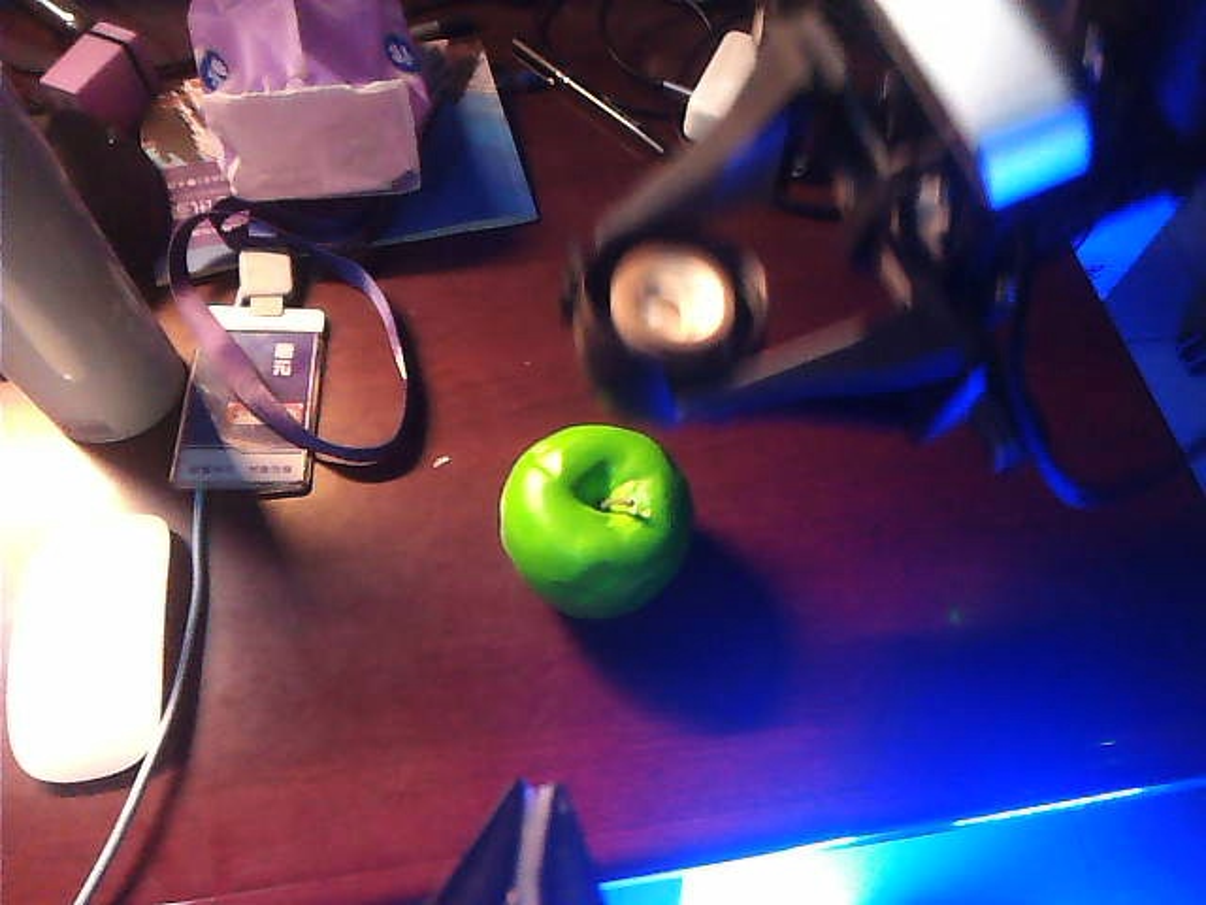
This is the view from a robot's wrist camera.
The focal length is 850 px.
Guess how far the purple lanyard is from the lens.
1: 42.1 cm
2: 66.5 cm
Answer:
1: 42.1 cm
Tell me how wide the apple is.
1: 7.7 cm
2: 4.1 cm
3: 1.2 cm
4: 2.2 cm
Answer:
1: 7.7 cm
